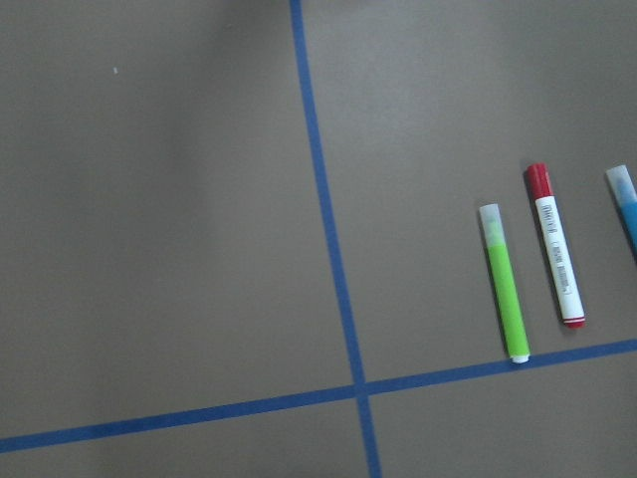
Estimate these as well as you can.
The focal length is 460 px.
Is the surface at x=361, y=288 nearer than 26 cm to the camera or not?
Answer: no
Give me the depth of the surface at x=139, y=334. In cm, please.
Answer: about 36.2 cm
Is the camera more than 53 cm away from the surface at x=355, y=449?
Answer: no
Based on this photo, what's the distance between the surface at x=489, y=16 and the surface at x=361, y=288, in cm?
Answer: about 28.9 cm
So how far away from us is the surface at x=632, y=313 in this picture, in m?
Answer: about 0.401 m
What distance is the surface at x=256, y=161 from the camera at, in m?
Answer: about 0.394 m
